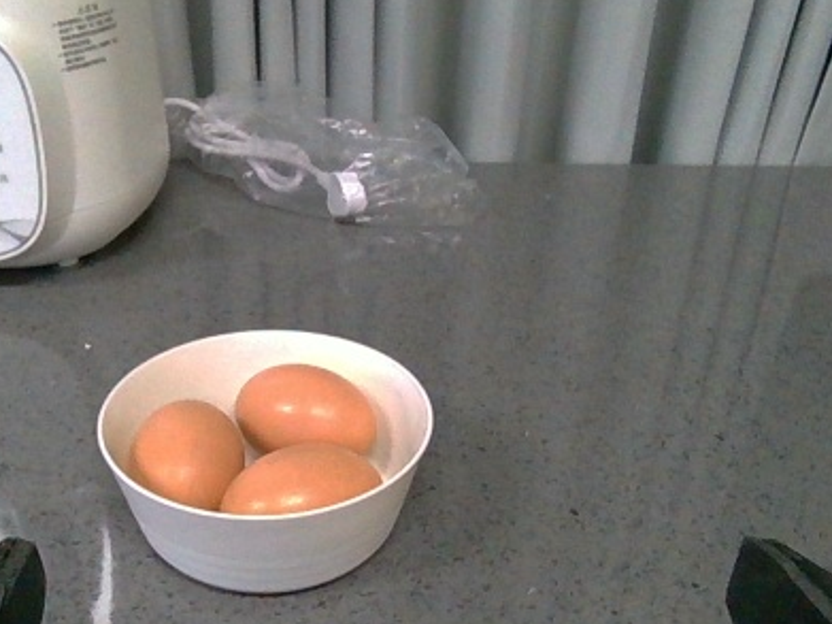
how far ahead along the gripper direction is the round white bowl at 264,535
Around 0.125 meters forward.

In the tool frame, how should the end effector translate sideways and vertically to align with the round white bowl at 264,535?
Move 0.020 meters left and 0.104 meters down.

